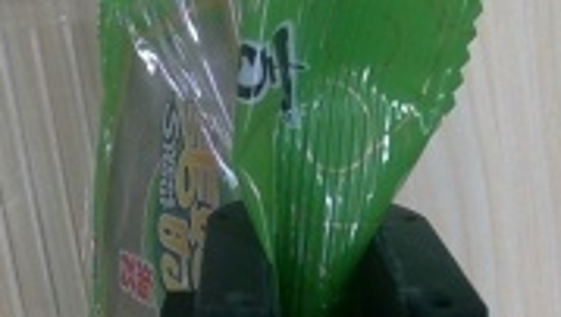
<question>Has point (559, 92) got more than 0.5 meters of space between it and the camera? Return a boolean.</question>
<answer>false</answer>
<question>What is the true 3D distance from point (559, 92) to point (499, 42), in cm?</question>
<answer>Somewhere around 3.3 centimeters.</answer>
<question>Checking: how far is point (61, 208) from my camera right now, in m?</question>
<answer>0.217 meters or so.</answer>
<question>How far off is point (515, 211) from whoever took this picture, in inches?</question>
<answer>That's 10.6 inches.</answer>
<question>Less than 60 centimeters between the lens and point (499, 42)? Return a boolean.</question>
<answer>true</answer>
